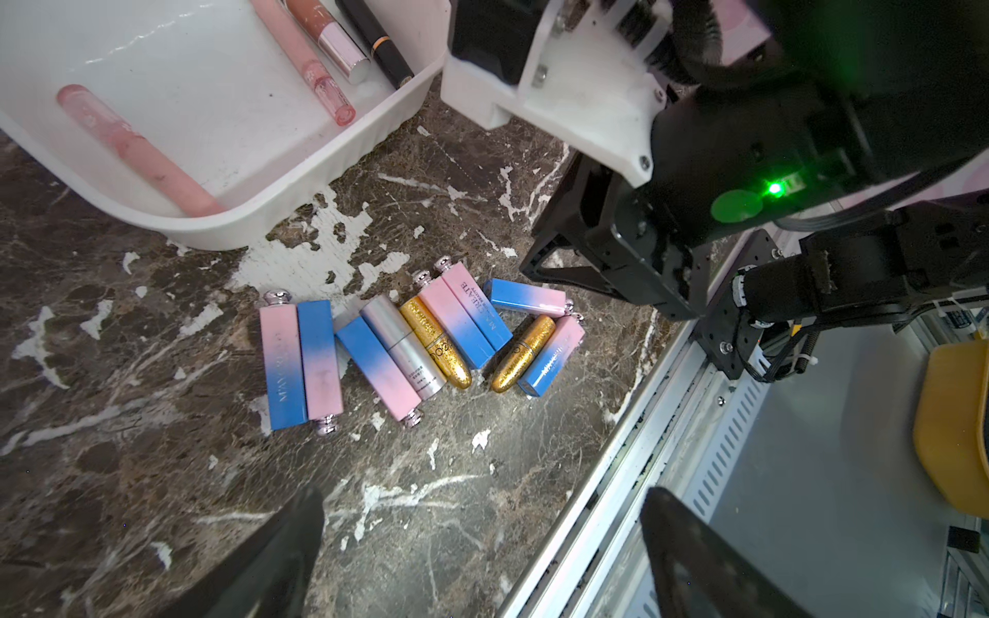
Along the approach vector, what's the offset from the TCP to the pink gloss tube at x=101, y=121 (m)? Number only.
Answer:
0.167
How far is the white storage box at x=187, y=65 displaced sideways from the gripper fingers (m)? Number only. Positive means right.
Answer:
-0.199
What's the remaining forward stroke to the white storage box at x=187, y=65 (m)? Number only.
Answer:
0.215
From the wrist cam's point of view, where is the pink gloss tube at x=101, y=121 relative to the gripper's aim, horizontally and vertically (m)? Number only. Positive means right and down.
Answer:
[-0.225, -0.088]
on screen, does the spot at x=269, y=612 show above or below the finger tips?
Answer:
below
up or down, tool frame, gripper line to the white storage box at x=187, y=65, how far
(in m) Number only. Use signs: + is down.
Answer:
-0.120
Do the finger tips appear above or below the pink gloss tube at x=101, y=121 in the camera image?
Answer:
below
